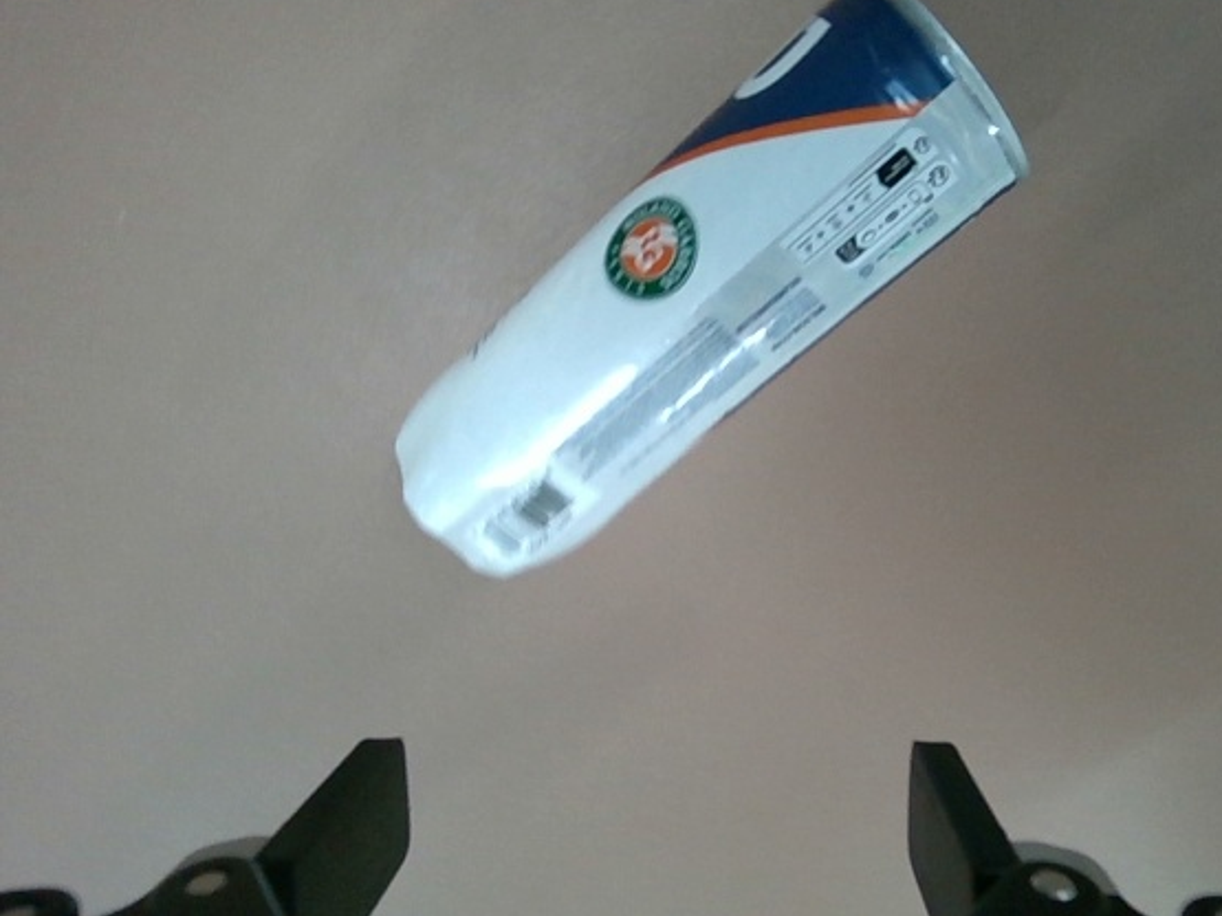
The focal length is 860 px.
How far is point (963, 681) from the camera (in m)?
0.383
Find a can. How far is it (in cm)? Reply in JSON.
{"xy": [868, 139], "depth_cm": 21.8}
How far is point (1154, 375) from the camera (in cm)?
32.1
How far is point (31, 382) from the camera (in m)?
0.325
